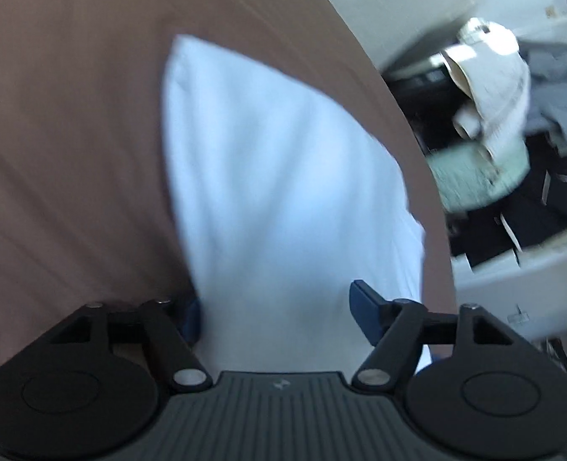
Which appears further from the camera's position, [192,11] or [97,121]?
[192,11]

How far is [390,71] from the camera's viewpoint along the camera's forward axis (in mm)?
1007

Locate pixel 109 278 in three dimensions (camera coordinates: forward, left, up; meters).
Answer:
(0.129, 0.081, -0.023)

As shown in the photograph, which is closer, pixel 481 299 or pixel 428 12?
pixel 428 12

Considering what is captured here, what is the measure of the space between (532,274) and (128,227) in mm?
3329

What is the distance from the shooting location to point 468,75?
0.778 m

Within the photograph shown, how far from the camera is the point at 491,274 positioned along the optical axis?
8.485ft

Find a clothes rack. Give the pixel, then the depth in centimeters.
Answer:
(528, 122), 93.8 centimeters

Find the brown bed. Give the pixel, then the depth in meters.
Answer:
(49, 130), 0.115 meters

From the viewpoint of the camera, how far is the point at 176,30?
0.641 feet

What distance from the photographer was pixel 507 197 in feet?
4.418

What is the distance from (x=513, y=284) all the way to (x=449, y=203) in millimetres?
1976

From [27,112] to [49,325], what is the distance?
100 mm

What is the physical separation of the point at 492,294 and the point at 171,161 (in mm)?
3287

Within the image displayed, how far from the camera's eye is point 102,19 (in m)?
0.143

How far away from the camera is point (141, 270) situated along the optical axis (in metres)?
0.143

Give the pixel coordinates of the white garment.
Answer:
(276, 172)

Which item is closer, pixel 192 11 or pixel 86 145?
pixel 86 145

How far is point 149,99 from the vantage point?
0.167m

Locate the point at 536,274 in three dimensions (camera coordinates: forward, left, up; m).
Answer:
(2.282, -2.441, -0.451)
